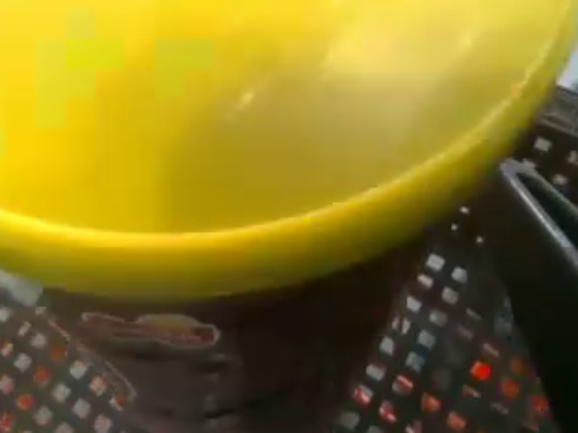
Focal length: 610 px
Tell me the distance from the viewpoint to the point at column 402, row 432. Tell me briefly. -> That's 9.9in.
Say the depth of the point at column 450, row 355. Tell me briefly. -> 10.5in from the camera.
Distance between the point at column 565, row 261 and the point at column 402, row 432 please
Tell me briefly. -> It's about 6.6in.
For my depth test, please say which of the point at column 387, row 363 and the point at column 565, row 261 is the farther object. Tell me briefly. -> The point at column 387, row 363 is deeper.
is the point at column 538, row 229 closer than 7in to the camera -> yep
In terms of depth, which comes first from the camera: the point at column 443, row 381 or the point at column 551, row 220? Tell me briefly. -> The point at column 551, row 220.
